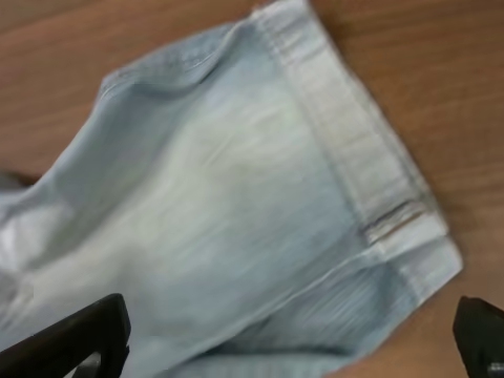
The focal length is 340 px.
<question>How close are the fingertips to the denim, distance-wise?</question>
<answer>141 millimeters</answer>
